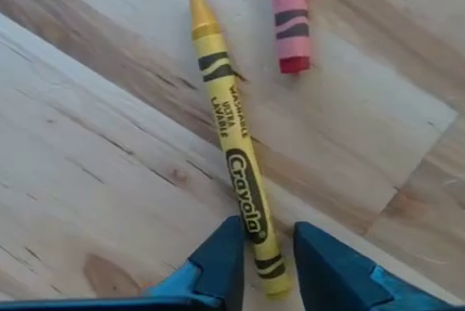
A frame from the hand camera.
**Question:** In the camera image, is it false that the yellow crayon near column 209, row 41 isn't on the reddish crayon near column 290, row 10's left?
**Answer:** yes

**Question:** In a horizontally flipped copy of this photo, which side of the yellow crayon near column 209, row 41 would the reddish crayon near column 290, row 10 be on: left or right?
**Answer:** left

